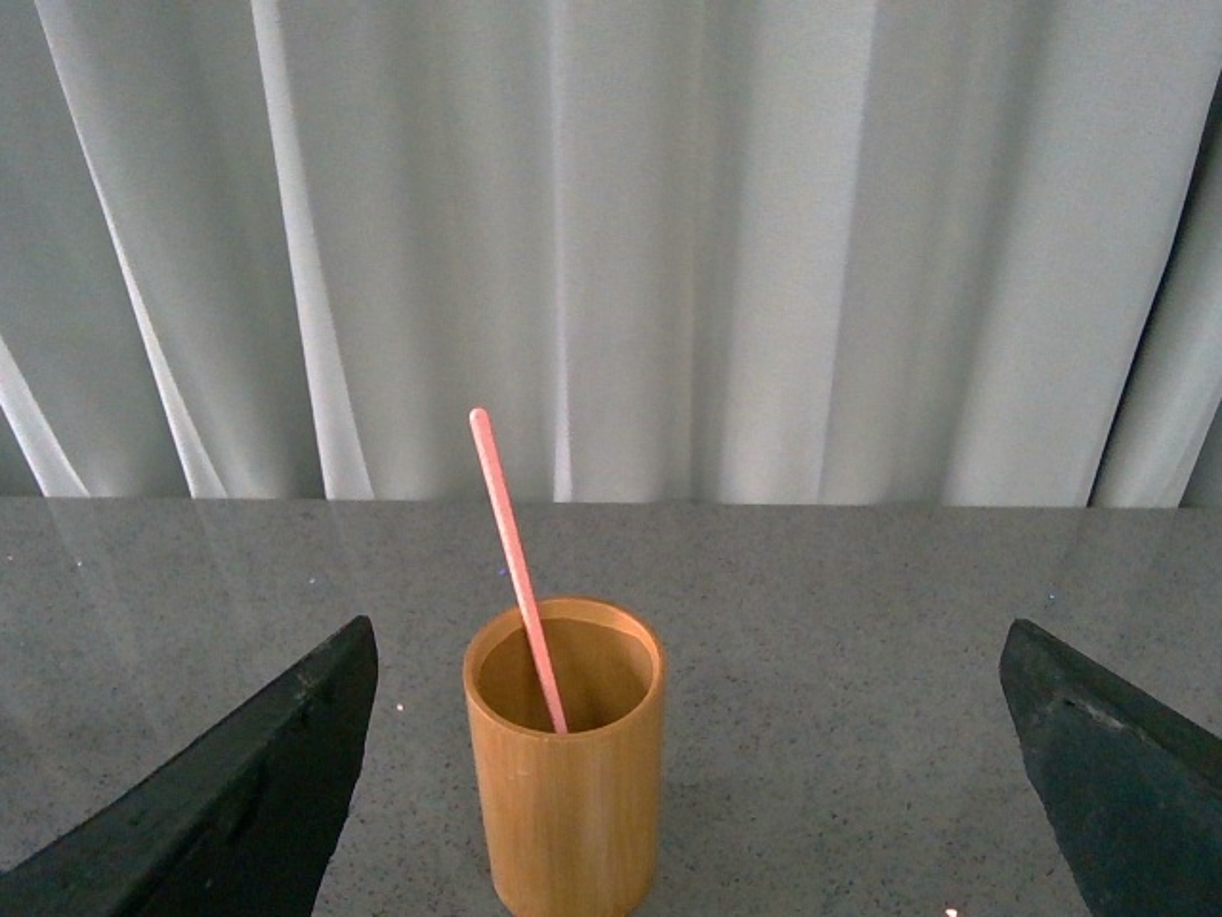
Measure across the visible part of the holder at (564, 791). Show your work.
True span ≈ 7.4 cm
Edge pixels: (476, 756), (659, 756)
Apparent span = 659 - 476 = 183 px
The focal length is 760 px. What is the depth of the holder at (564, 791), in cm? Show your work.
Depth = focal length × true span / apparent span = 760 × 7.4 / 183 = 30.7 cm
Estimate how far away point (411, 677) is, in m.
0.481
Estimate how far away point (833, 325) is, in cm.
56.5
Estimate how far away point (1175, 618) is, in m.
0.523
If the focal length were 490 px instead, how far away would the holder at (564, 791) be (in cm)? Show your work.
Depth = focal length × true span / apparent span = 490 × 7.4 / 183 = 19.8 cm
